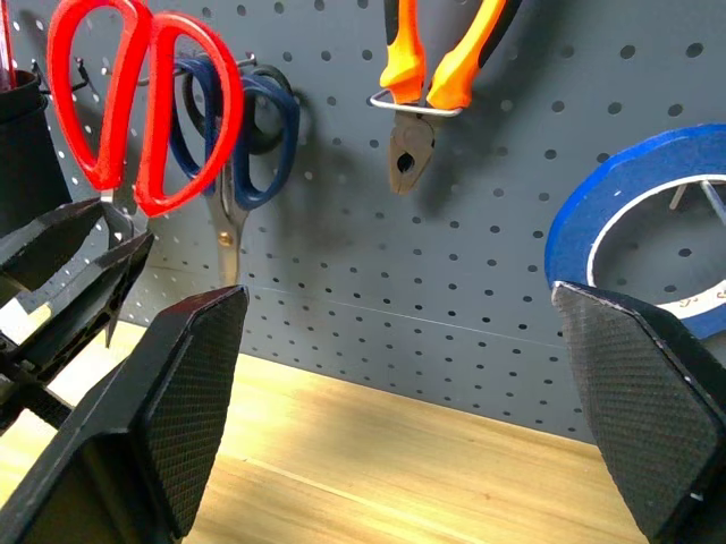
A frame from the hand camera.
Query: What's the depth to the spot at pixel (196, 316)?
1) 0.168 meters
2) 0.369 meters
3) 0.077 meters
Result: 3)
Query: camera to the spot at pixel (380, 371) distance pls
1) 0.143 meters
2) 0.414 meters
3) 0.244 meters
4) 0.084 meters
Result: 2)
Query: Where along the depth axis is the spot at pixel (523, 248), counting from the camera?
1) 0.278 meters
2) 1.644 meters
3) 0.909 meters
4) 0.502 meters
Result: 1)
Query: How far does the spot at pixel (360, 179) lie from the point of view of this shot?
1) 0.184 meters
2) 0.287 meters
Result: 2)
